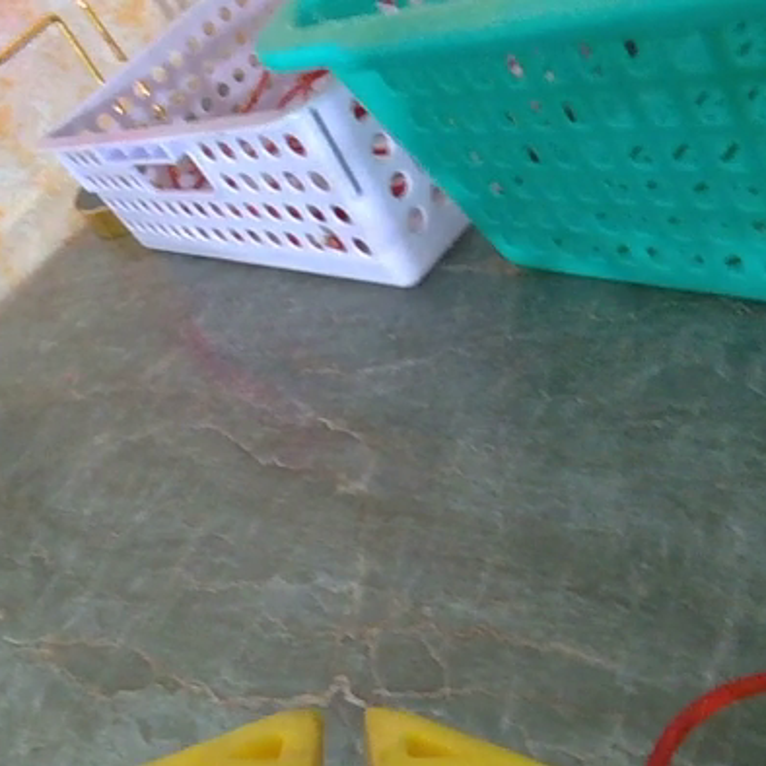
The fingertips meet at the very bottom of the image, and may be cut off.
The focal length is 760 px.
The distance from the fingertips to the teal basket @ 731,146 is 13.8cm.
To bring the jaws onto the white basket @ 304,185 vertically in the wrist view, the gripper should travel 4.2cm up.
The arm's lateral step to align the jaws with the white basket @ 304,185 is 1.5cm to the left.
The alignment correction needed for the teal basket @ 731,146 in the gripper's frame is 7.7cm to the right and 6.3cm up.
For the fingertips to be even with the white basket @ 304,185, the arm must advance 21.5cm.
